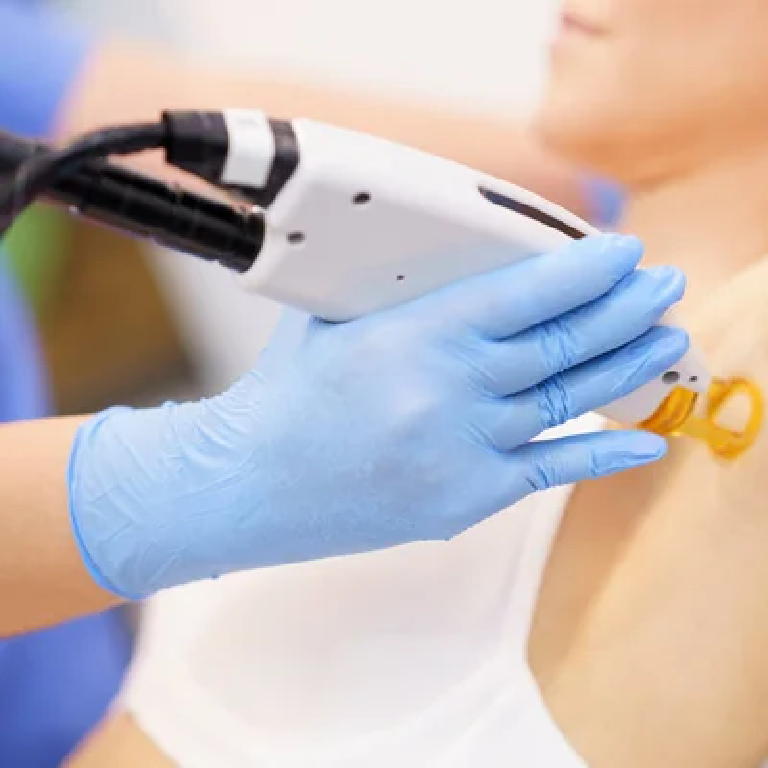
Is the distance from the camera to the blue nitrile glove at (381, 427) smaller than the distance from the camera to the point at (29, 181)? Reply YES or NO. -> NO
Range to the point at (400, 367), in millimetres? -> about 605mm
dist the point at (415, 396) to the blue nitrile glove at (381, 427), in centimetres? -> about 1.6cm
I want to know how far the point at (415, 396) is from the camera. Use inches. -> about 24.0in
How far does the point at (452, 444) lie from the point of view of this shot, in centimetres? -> about 61.5cm
